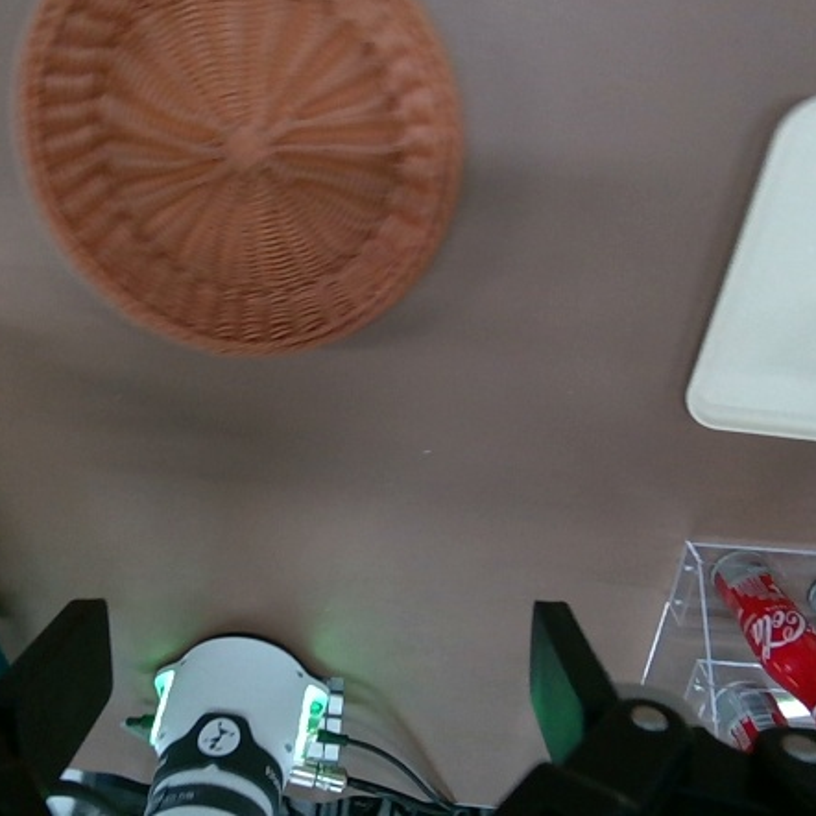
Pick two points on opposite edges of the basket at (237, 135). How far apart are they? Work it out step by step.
Physical size ≈ 29.3 cm
Edges: (19, 141), (462, 141)
Apparent size = 462 - 19 = 443 px
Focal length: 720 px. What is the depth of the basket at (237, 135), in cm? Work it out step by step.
Distance from the camera = focal length · physical size / apparent size = 720 · 29.3 / 443 = 47.6 cm
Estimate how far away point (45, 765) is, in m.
0.120
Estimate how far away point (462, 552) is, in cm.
68.6
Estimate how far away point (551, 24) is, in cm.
48.0
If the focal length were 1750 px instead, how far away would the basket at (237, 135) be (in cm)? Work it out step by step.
Distance from the camera = focal length · physical size / apparent size = 1750 · 29.3 / 443 = 115.7 cm
